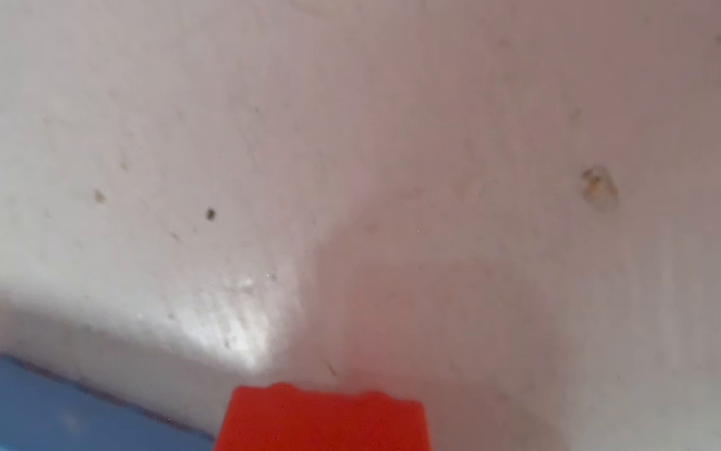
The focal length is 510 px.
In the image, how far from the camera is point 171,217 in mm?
97

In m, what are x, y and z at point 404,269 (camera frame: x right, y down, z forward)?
(0.008, 0.008, 0.097)

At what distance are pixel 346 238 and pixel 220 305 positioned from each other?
0.03m

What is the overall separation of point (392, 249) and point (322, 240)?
0.01 metres

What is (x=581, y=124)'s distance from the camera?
3.43 inches

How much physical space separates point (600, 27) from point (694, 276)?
1.70 inches

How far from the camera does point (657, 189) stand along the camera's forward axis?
90 mm

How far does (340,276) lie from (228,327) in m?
0.03

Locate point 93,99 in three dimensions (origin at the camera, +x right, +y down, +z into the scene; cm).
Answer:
(-5.0, -2.2, 9.1)

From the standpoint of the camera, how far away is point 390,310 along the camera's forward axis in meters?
0.10

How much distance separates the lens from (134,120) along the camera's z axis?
91 mm

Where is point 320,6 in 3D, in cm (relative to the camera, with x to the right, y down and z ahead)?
(-0.7, -3.4, 8.4)

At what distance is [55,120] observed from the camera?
92mm

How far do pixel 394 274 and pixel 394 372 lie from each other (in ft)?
0.07

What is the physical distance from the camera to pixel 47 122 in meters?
0.09

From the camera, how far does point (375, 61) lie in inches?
3.38

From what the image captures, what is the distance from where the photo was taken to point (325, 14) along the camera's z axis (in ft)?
0.28

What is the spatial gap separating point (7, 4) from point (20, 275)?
51 mm
